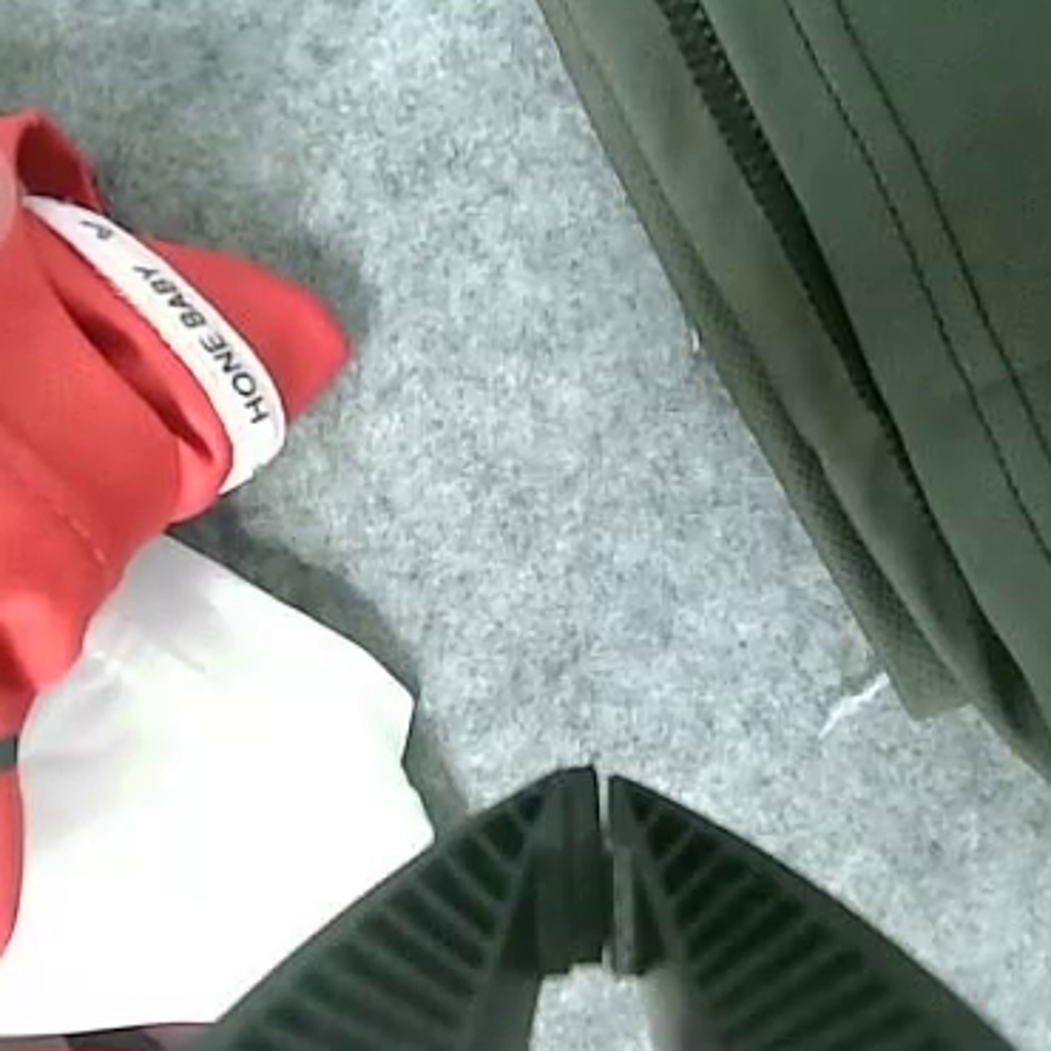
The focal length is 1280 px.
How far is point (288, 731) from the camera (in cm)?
19.7
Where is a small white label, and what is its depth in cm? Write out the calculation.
Pixel: (222, 362)
Opposite edges: (96, 213), (266, 462)
Apparent size = sqrt((266 - 96)^2 + (462 - 213)^2) = 301 px
True size ≈ 4.3 cm
Distance = focal length * true size / apparent size = 1280 * 4.3 / 301 = 18.3 cm
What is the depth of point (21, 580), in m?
0.15
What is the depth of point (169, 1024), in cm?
20.1
